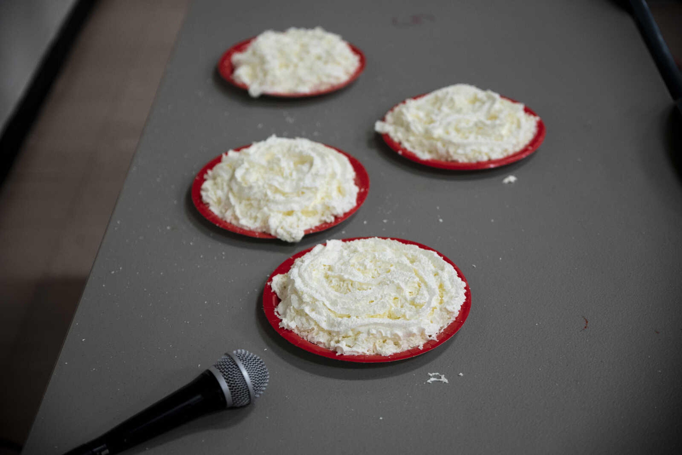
(1) Compared with the surface at 518,374, is the surface at 577,169 farther from the camera? Return a boolean.
Solution: True
(2) Please tell me the depth of the microphone mesh head as seen from the camera. Report lengths in inches. A rough figure will do.
Solution: 34
(3) How far away does the red plastic plate seen at 322,351 sit from the point where this was shot (inches)? A rough figure will do.
Solution: 37
